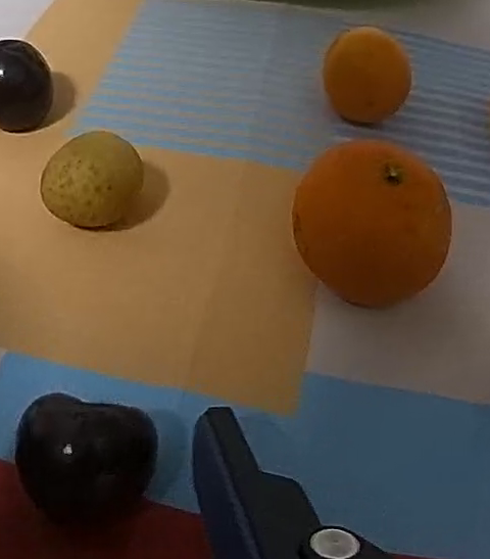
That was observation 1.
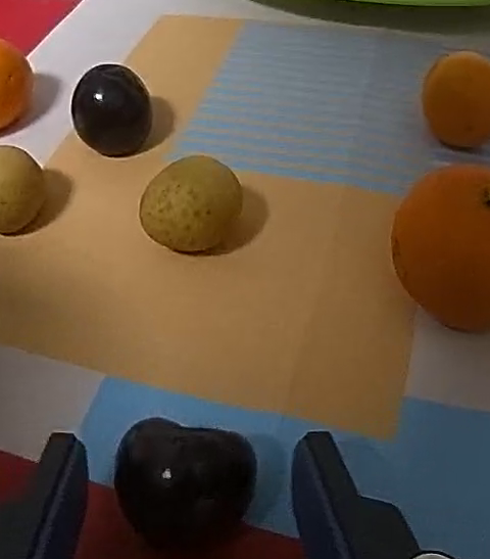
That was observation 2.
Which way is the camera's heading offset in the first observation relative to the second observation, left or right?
right

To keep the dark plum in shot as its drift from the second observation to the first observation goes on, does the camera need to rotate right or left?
left

